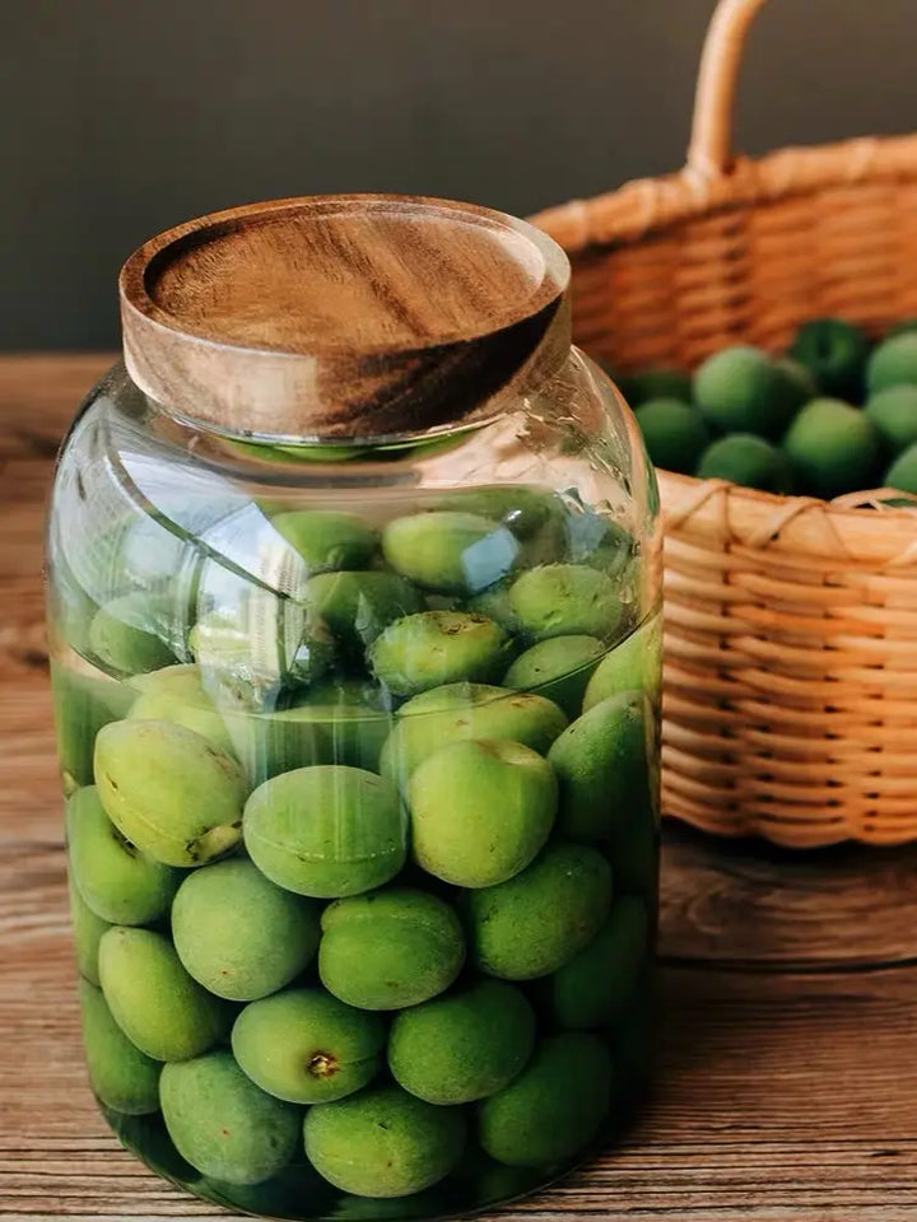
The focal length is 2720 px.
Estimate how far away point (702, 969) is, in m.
0.810
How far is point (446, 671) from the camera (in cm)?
65.7
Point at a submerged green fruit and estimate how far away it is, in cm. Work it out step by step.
Pixel: (383, 1142)
Edges: (306, 1142), (464, 1142)
Apparent size = 464 - 306 = 158 px
Physical size ≈ 3.9 cm
Distance from the camera = focal length * physical size / apparent size = 2720 * 3.9 / 158 = 67.1 cm
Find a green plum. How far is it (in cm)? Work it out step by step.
Pixel: (329, 830)
Edges: (245, 825), (406, 835)
Apparent size = sqrt((406 - 245)^2 + (835 - 825)^2) = 161 px
Physical size ≈ 3.9 cm
Distance from the camera = focal length * physical size / apparent size = 2720 * 3.9 / 161 = 65.9 cm
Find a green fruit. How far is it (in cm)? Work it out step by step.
Pixel: (466, 723)
Edges: (387, 738), (557, 707)
Apparent size = sqrt((557 - 387)^2 + (738 - 707)^2) = 173 px
Physical size ≈ 4.2 cm
Distance from the camera = focal length * physical size / apparent size = 2720 * 4.2 / 173 = 66.0 cm
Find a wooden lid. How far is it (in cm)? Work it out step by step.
Pixel: (345, 317)
Edges: (124, 325), (567, 306)
Apparent size = sqrt((567 - 124)^2 + (325 - 306)^2) = 443 px
Physical size ≈ 10.7 cm
Distance from the camera = focal length * physical size / apparent size = 2720 * 10.7 / 443 = 65.7 cm
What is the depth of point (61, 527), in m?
0.707
